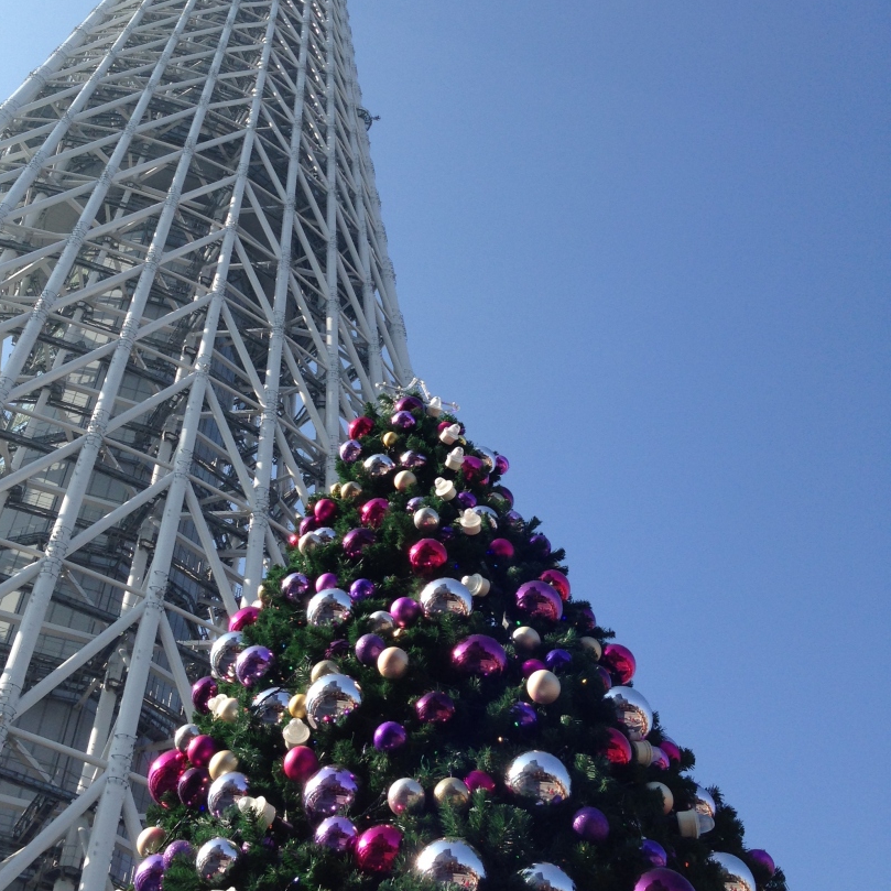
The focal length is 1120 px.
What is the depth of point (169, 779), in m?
7.582
